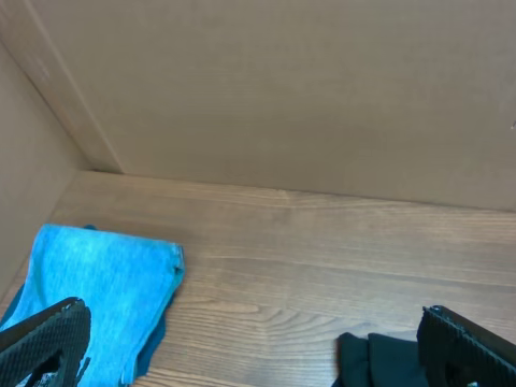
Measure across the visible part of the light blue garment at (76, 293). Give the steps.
True size ≈ 21.6 cm
Endpoints: (28, 274), (155, 325)
Apparent size = √((155 − 28)² + (325 − 274)²) = 137 px
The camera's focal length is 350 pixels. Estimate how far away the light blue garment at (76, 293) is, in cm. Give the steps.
Distance from the camera = focal length × true size ÷ apparent size = 350 × 21.6 ÷ 137 = 55.2 cm
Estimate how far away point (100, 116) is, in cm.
65.0
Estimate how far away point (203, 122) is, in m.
0.620
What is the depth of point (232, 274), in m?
0.642
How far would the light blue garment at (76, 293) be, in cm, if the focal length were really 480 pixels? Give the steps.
Distance from the camera = focal length × true size ÷ apparent size = 480 × 21.6 ÷ 137 = 75.7 cm
